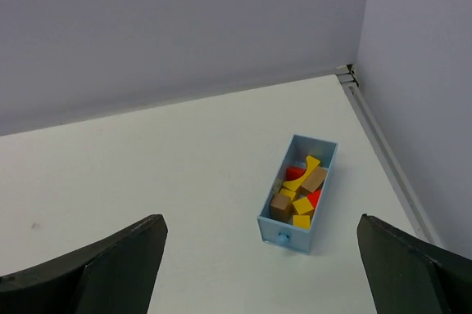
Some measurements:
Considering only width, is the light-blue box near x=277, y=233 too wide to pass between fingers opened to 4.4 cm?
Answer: yes
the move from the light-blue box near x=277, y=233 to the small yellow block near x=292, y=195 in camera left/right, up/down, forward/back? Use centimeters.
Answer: 2.6 cm to the right, 5.2 cm up, 5.0 cm forward
